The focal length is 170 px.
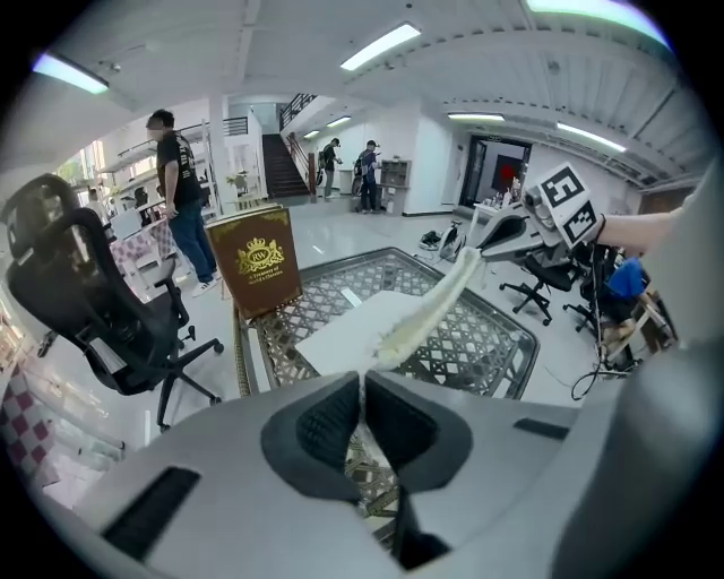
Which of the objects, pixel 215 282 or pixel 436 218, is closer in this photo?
pixel 215 282

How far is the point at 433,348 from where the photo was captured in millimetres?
328

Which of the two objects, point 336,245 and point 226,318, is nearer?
point 226,318

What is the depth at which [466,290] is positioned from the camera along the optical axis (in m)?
0.480

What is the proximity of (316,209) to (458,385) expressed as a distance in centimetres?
403.7

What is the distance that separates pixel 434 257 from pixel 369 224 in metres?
1.584

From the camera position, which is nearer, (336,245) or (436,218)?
(336,245)

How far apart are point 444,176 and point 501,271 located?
3.404m

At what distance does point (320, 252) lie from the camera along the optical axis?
87.46 inches

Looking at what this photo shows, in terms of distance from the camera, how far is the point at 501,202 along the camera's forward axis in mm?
2062

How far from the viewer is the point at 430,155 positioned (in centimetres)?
327.0

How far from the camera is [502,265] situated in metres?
2.155

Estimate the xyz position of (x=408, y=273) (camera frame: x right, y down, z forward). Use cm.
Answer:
(17.2, -4.9, 56.1)

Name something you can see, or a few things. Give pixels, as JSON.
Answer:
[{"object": "bunched fabric", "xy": [436, 297]}]

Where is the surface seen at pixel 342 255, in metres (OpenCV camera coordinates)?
(-0.208, -0.426, 2.183)

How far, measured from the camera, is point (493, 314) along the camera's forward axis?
40.0cm

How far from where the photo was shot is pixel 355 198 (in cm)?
401.3

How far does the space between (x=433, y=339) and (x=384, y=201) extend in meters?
4.433
